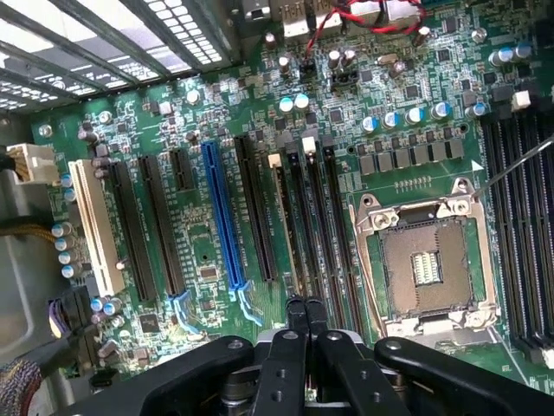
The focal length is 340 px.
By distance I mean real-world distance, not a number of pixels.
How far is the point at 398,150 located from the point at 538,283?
118 mm

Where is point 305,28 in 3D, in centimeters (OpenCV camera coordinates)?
(1.6, -10.0, 18.5)

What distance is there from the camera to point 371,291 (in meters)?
0.211

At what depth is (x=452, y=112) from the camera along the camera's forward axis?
199mm

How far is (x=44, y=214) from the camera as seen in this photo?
22.1cm

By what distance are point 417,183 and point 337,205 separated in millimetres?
50

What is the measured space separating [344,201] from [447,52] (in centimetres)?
10.4

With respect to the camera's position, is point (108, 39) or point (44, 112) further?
point (44, 112)

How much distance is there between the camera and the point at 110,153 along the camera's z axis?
21.8cm

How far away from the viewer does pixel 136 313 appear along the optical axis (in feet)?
0.747

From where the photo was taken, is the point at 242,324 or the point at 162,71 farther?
the point at 242,324

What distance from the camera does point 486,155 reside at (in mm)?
199

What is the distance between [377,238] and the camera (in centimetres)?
20.8

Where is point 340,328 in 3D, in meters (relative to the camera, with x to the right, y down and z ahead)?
(0.040, 0.072, 0.212)

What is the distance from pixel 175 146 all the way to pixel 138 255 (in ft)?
0.237

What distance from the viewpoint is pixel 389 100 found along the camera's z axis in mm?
201

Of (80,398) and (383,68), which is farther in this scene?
(80,398)

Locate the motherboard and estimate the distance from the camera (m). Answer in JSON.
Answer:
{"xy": [216, 130], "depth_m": 0.210}
